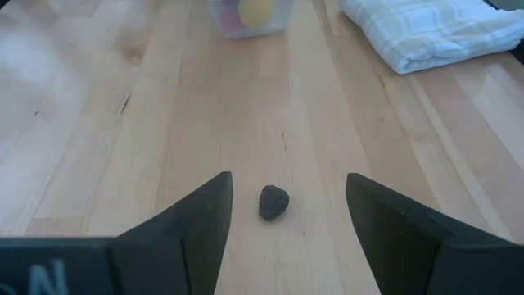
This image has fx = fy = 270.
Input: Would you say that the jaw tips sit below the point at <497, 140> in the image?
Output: Yes
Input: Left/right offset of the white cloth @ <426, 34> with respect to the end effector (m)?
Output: Right by 0.179 m
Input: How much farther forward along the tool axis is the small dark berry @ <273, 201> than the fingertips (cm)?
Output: 8.4 cm
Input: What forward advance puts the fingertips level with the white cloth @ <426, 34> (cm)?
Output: 23.9 cm
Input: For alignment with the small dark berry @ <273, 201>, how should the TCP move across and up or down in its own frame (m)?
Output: Left by 0.002 m; down by 0.057 m
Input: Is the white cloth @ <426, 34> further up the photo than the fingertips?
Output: Yes
